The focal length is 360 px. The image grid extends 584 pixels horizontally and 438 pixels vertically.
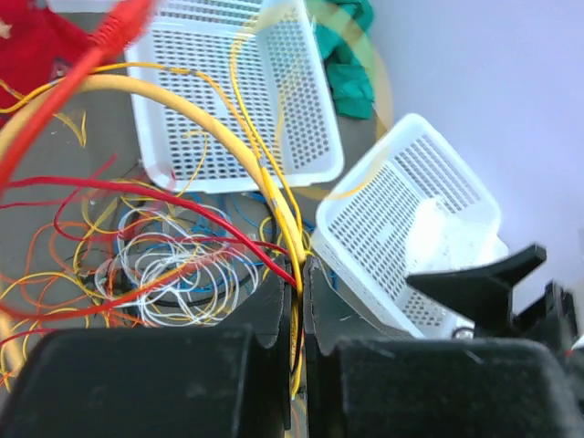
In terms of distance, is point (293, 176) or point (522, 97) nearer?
point (293, 176)

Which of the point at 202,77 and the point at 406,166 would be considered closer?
the point at 202,77

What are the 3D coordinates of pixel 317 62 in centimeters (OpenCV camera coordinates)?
(3.1, -23.8, 53.7)

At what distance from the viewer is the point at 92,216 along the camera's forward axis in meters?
0.447

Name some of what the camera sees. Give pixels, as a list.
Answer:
- thick yellow cable (183, 104)
- thin red cable (155, 193)

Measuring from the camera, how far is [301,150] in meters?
0.564

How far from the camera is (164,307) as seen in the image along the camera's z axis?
1.448 feet

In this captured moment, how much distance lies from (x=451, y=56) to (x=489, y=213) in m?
0.304

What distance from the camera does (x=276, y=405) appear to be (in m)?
0.061

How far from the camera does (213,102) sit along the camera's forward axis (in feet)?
1.834

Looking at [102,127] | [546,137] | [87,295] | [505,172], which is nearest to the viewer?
[87,295]

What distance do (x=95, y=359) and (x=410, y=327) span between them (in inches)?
19.74

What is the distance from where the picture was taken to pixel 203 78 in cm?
55.1

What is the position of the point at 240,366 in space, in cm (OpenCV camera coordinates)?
(-0.5, 1.4, 3.4)

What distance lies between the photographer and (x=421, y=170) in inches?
27.75

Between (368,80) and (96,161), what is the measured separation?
51.2 cm

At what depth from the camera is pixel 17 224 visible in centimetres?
40.8

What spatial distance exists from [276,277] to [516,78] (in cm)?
66.2
